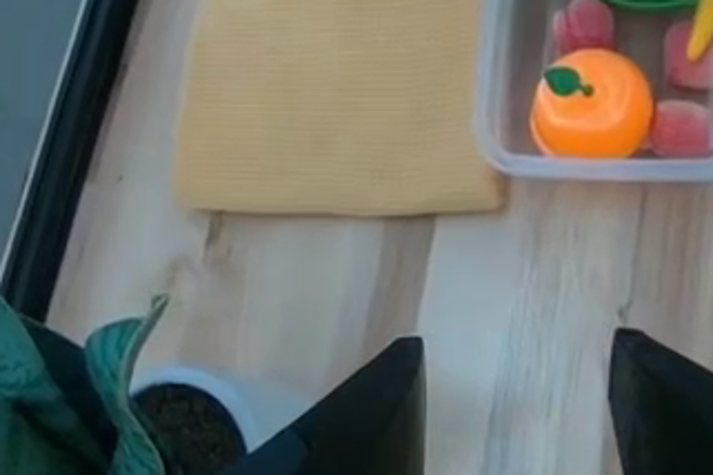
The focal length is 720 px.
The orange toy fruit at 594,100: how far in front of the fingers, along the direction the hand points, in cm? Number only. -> 21.1
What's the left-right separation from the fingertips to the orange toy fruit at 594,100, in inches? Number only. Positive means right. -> 2.0
